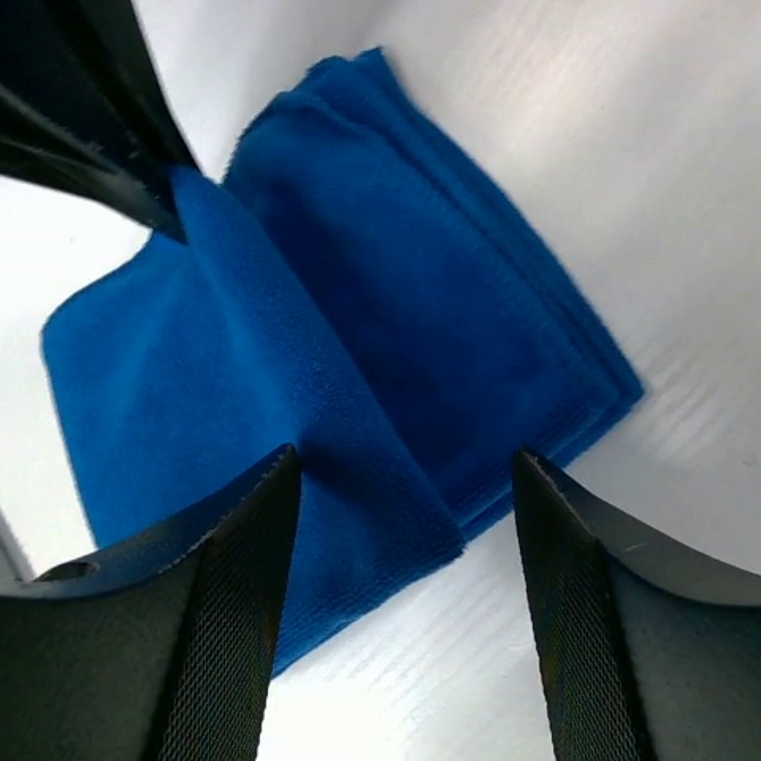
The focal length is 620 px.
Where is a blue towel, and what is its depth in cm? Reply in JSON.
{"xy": [362, 308], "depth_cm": 18.9}
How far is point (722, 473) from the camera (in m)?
0.153
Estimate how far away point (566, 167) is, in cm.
17.5
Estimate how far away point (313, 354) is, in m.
0.159
